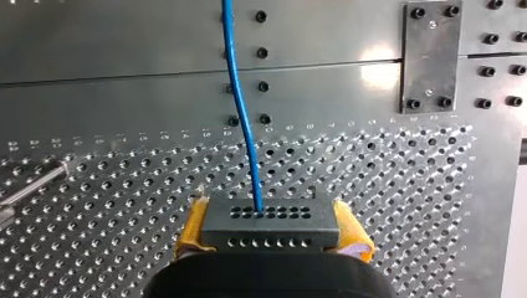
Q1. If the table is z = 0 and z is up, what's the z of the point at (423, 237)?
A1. 0.0 centimetres

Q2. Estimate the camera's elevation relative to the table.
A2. 35.3 centimetres

